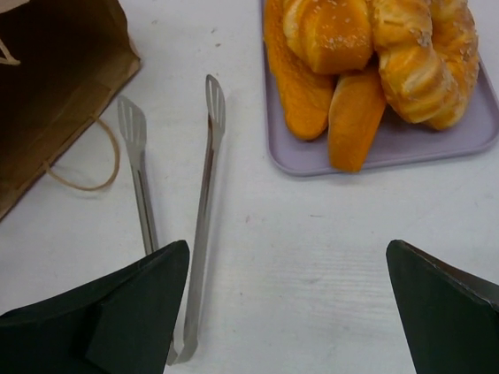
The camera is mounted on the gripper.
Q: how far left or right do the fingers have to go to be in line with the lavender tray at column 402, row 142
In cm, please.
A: 10.7 cm right
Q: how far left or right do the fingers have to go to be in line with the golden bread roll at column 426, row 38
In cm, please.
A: 10.1 cm right
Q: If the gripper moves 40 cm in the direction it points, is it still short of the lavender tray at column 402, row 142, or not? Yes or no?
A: no
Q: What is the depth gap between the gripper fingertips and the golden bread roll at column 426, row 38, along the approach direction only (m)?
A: 0.171 m
